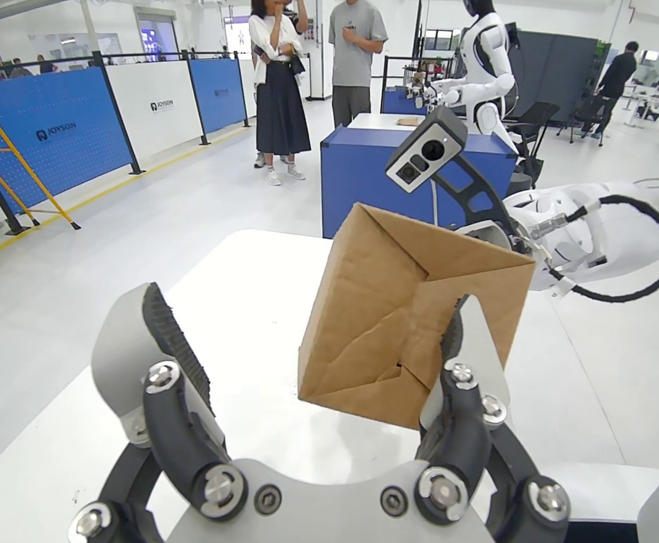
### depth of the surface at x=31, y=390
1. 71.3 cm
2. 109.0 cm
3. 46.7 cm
2. 109.0 cm

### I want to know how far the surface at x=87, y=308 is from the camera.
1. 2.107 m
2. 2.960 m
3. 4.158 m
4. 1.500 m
4. 1.500 m

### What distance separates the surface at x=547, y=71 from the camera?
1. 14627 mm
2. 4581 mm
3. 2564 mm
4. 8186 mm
2. 4581 mm

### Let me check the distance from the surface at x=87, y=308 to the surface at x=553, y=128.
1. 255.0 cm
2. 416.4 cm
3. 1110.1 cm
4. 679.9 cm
4. 679.9 cm

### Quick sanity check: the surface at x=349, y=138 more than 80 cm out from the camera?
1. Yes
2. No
1. Yes

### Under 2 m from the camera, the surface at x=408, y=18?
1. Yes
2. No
2. No

